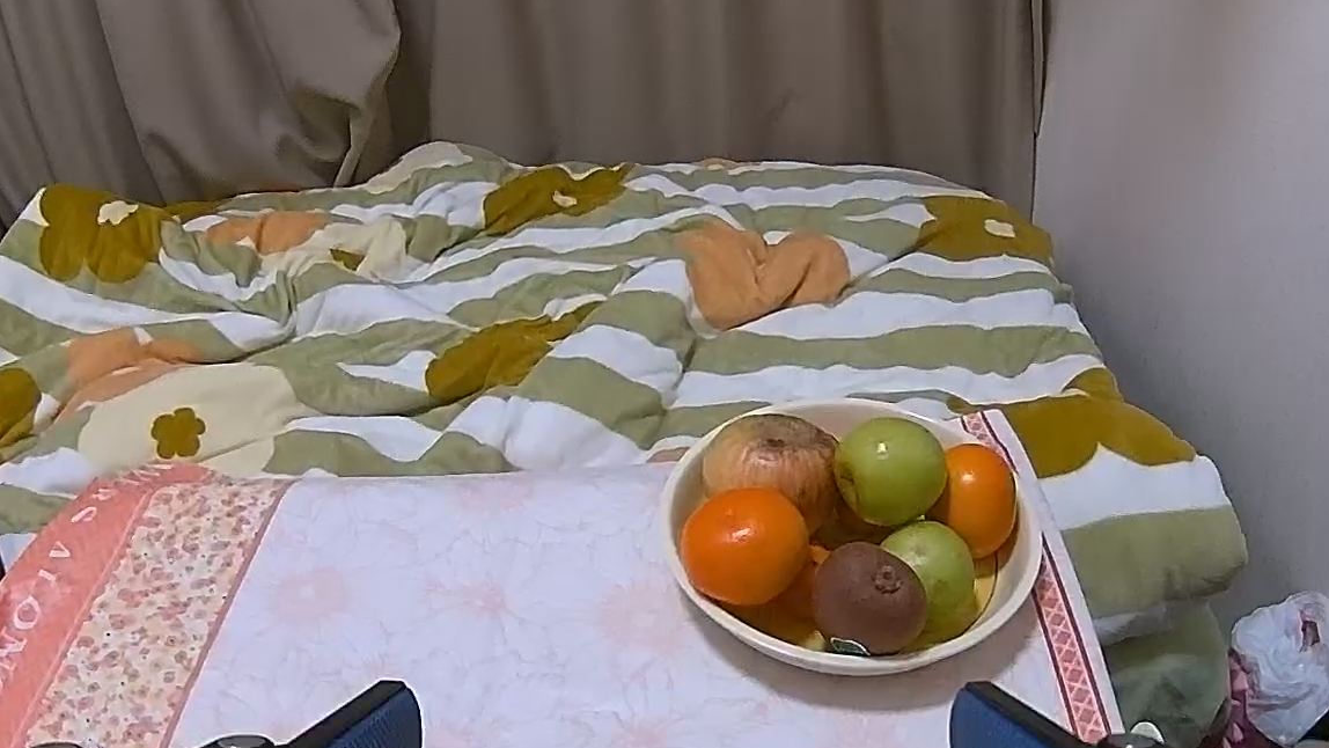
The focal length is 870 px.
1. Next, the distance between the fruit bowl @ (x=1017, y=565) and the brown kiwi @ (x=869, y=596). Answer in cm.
11.1 centimeters
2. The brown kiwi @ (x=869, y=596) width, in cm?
5.2 centimeters
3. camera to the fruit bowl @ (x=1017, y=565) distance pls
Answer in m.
0.419 meters
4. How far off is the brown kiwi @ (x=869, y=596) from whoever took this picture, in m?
0.358 meters
